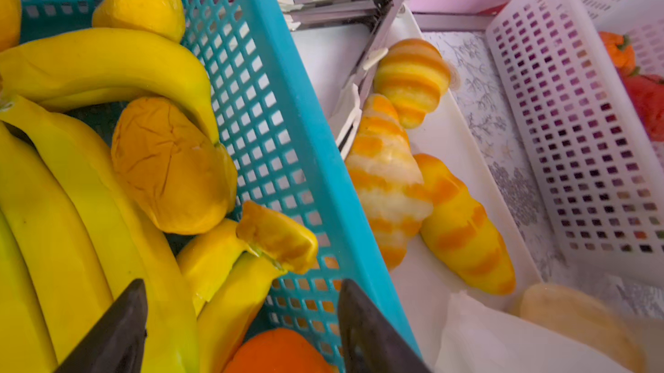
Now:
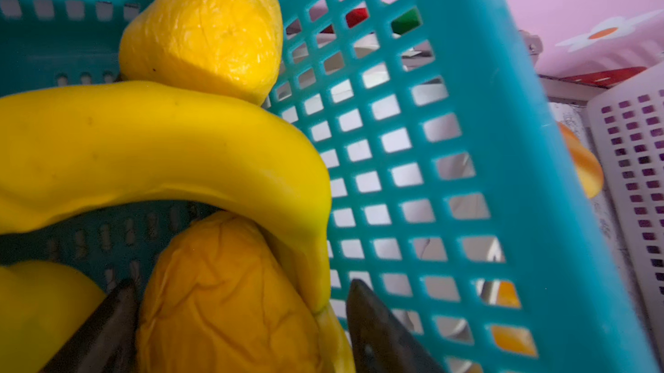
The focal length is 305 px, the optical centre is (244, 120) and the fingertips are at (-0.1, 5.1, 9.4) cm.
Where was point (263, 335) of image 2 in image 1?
[168, 128]
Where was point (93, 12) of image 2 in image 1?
[76, 7]
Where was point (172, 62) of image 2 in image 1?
[116, 22]
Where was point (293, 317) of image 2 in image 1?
[187, 127]
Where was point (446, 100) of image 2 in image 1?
[249, 33]
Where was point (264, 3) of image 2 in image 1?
out of view
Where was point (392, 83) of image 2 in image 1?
[232, 29]
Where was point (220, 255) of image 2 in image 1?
[146, 103]
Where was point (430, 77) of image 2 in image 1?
[243, 23]
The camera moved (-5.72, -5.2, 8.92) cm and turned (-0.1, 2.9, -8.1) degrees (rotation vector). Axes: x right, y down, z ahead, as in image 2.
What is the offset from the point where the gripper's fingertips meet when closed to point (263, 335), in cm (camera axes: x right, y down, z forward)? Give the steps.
Match in image 1: (168, 128)
Lens distortion: small
With the camera's turn undone = (168, 128) rotated by (0.1, -2.9, 8.1) degrees = (151, 116)
Parallax in y = 116 - 335 = -219 px
Pixels from centre = 116 - 120 = -4 px
Depth = (focal length · move down - pixels from centre · move ahead) / parallax = (305 · (-5.2) - (-4) · 8.92) / (-219) = (-1586 - (-35.68)) / (-219) = -1550.32 / (-219) = 7.1 cm
Right of the camera ≈ 0.4 cm
Down from the camera ≈ 4.7 cm
From the fingertips = (right, down, depth) - fingertips = (0.4, 4.7, 7.1) - (-0.1, 5.1, 9.4) = (0.5, -0.4, -2.3) cm
Would the fingertips close on that exact spot? maybe
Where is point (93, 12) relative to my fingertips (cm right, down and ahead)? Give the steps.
Match in image 1: (76, 7)
Lens distortion: small, but non-square pixels can throw off triangulation
Estimated depth ≈ 12.0 cm
Right of the camera ≈ -6.0 cm
Down from the camera ≈ -4.0 cm
From the fingertips = (right, down, depth) - fingertips = (-6.0, -4.0, 12.0) - (-0.1, 5.1, 9.4) = (-5.9, -9.1, 2.6) cm
Would the fingertips close on that exact spot? no
